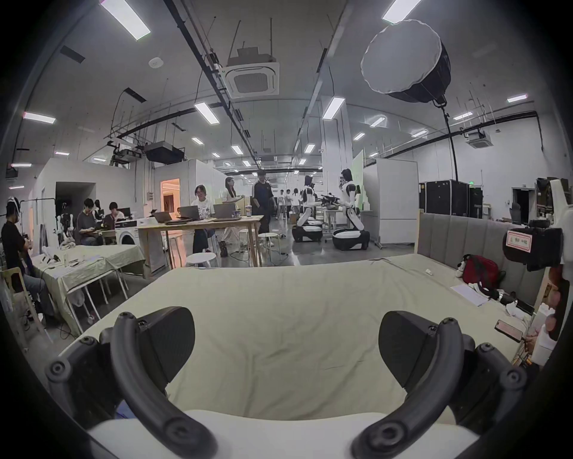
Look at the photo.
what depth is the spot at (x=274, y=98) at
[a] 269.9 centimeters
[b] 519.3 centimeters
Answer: [b]
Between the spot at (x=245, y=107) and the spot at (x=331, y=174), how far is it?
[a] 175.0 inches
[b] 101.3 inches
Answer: [a]
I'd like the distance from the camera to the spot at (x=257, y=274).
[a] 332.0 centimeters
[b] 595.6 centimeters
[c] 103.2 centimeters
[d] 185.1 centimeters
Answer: [c]
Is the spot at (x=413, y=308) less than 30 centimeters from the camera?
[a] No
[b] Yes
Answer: [a]
